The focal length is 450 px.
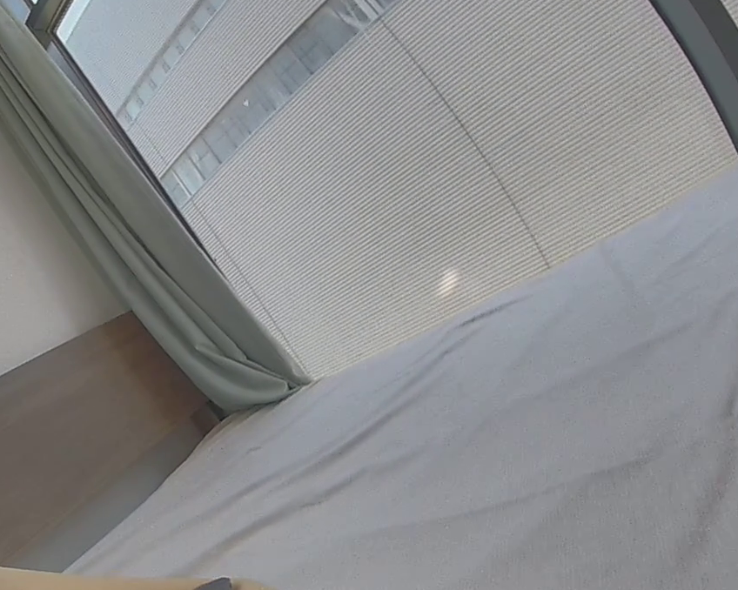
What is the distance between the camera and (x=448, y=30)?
103.4 cm

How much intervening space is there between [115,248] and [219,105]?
527mm

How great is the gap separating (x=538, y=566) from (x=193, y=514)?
630 millimetres

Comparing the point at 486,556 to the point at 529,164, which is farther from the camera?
the point at 529,164

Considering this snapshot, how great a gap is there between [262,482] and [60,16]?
1.742m

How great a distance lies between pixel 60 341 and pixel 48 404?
23.3 centimetres

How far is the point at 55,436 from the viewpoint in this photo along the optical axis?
0.900 m

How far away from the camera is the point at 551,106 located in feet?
3.389

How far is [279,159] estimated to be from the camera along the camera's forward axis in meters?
1.220

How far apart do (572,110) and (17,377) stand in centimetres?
149.5

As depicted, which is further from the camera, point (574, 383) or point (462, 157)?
point (462, 157)

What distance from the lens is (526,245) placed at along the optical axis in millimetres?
1128

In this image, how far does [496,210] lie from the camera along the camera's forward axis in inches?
44.31

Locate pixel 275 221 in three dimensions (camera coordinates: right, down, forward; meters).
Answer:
(-0.259, -0.212, 1.270)

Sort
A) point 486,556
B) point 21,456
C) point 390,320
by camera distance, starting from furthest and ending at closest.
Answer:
point 390,320, point 21,456, point 486,556

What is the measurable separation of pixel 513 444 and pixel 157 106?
134.4cm

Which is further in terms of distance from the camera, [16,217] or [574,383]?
[16,217]

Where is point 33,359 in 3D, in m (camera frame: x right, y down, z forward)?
(-0.868, 0.156, 0.954)

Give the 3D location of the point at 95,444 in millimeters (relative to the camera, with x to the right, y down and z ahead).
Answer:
(-698, 385, 981)

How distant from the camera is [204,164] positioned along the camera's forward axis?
127.3cm

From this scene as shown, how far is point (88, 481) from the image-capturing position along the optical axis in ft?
3.001

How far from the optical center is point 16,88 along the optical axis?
114.5 cm

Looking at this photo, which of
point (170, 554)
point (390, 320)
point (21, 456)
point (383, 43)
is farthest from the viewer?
point (390, 320)
